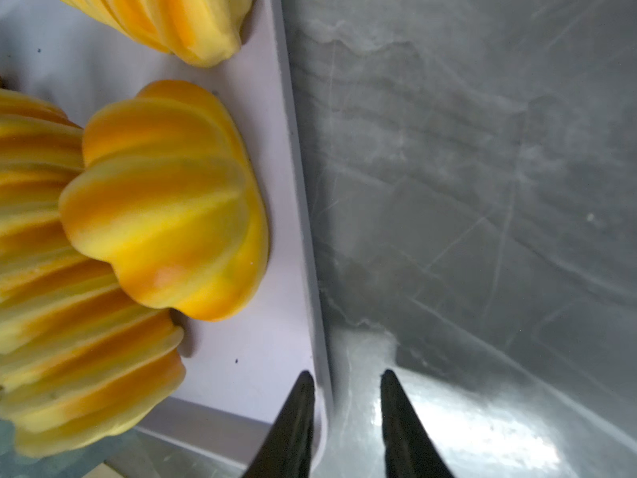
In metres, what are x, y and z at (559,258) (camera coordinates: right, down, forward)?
(0.073, 0.006, 0.074)

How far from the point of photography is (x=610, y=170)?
66 mm

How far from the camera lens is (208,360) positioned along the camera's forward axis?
0.511 feet

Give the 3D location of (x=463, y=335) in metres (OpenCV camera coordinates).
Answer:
(0.051, 0.032, 0.090)

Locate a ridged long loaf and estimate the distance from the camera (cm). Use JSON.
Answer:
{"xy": [49, 289], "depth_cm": 11.5}

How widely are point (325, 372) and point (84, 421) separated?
0.094m

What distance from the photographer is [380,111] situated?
0.308 feet

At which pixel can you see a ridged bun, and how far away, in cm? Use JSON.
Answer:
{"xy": [164, 198], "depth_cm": 9.6}

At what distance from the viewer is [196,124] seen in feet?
0.339

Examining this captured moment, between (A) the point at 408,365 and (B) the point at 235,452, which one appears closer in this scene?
(A) the point at 408,365

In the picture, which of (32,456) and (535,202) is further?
(32,456)

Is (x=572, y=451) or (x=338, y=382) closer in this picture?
(x=572, y=451)

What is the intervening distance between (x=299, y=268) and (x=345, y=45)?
0.274 feet

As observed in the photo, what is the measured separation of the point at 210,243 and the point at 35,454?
0.098m

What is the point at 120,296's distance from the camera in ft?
0.424

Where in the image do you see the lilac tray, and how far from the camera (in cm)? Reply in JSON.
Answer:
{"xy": [260, 351], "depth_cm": 13.5}

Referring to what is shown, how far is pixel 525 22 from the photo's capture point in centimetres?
7.1

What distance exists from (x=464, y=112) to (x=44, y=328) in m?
0.169

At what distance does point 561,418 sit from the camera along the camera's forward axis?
79 millimetres

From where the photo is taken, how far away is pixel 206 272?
10.5 cm
